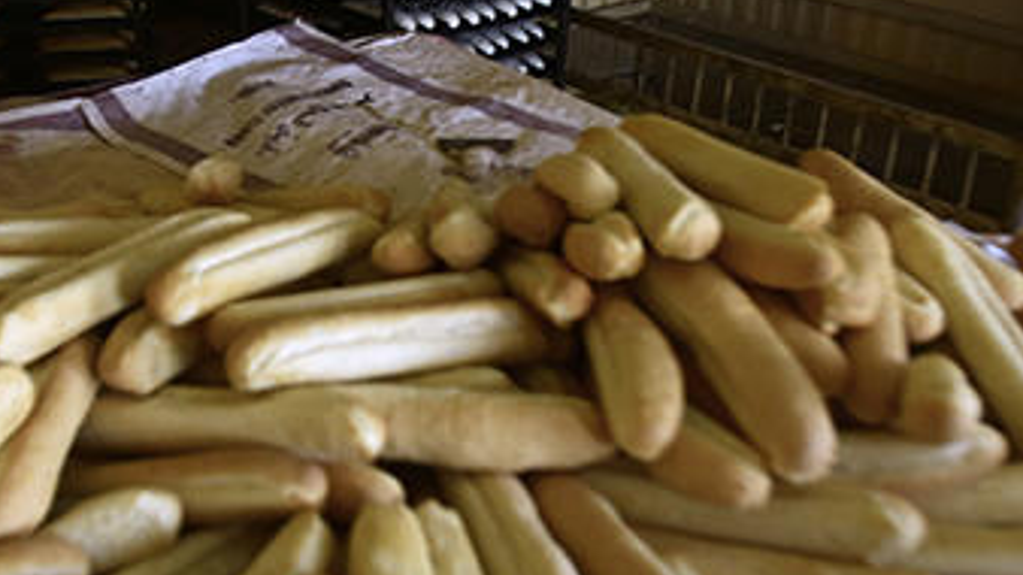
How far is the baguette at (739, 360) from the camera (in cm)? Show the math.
Edges: (660, 261), (823, 479)
Physical span ≈ 22.3 cm
Apparent span = sqrt((823 - 660)^2 + (479 - 261)^2) = 272 px
Focal length ≈ 1150 px
Depth = focal length * physical span / apparent span = 1150 * 22.3 / 272 = 94.3 cm
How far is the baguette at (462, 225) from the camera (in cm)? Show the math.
Edges: (459, 180), (459, 270)
Physical span ≈ 9.1 cm
Apparent span = 270 - 180 = 90 px
Depth = focal length * physical span / apparent span = 1150 * 9.1 / 90 = 116.3 cm
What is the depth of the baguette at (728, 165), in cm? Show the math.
Edges: (620, 125), (834, 210)
Physical span ≈ 23.1 cm
Apparent span = sqrt((834 - 620)^2 + (210 - 125)^2) = 230 px
Depth = focal length * physical span / apparent span = 1150 * 23.1 / 230 = 115.5 cm
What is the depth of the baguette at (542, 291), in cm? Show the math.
Edges: (508, 257), (587, 318)
Physical span ≈ 9.2 cm
Apparent span = sqrt((587 - 508)^2 + (318 - 257)^2) = 100 px
Depth = focal length * physical span / apparent span = 1150 * 9.2 / 100 = 105.8 cm
